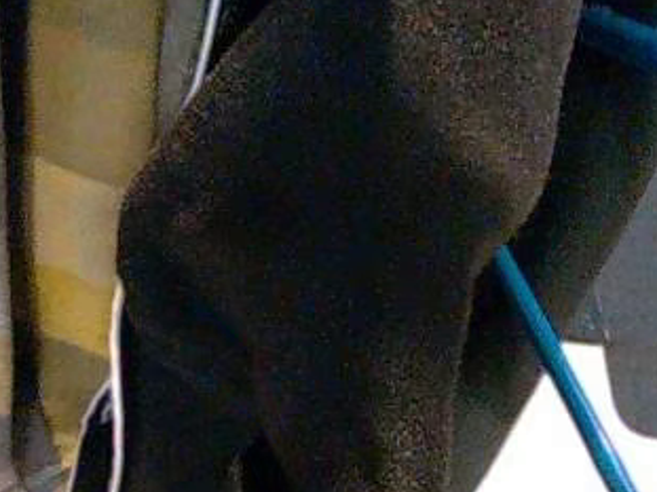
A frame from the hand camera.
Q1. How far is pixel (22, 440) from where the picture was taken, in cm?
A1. The depth is 21.0 cm.

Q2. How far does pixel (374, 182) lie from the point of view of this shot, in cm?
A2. Close to 7.5 cm.

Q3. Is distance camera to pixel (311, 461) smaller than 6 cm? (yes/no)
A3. No.

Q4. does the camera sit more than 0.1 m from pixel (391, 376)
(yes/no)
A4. No.

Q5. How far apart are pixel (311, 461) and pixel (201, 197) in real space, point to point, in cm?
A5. About 2.7 cm, straight-line.

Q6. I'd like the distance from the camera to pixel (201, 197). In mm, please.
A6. 81 mm, roughly.

